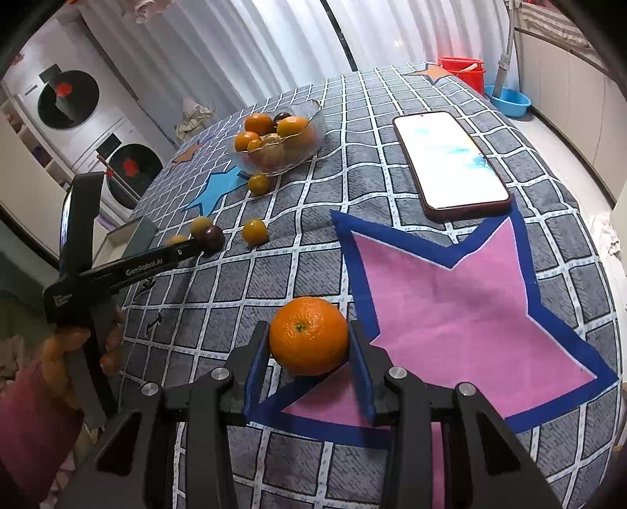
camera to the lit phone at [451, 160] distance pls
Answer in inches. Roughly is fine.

6 inches

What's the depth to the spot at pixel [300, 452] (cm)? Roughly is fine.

11 centimetres

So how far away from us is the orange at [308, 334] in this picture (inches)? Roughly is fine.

4 inches

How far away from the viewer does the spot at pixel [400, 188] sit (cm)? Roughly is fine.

18 centimetres

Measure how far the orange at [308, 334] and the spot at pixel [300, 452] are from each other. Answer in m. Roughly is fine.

0.08 metres

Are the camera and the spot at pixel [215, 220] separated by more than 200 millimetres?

Yes

